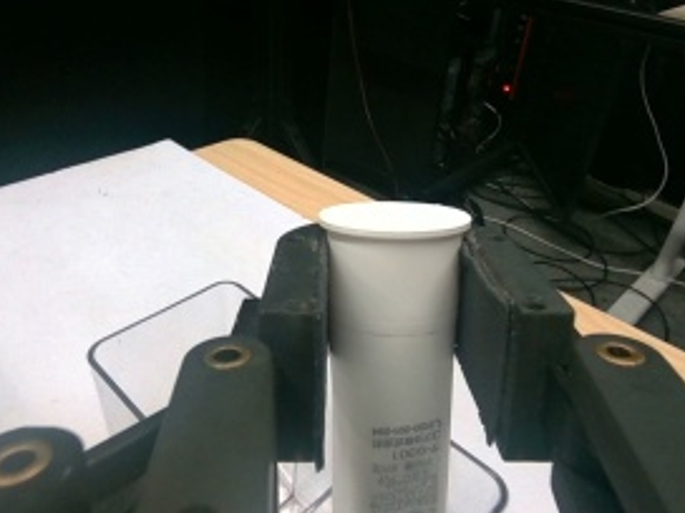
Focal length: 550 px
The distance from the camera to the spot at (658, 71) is 60.2in.
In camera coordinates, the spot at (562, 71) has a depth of 63.1in.
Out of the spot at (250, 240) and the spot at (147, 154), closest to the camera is the spot at (250, 240).
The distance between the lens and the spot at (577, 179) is 59.9in.
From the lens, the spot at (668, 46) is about 31.9in away.
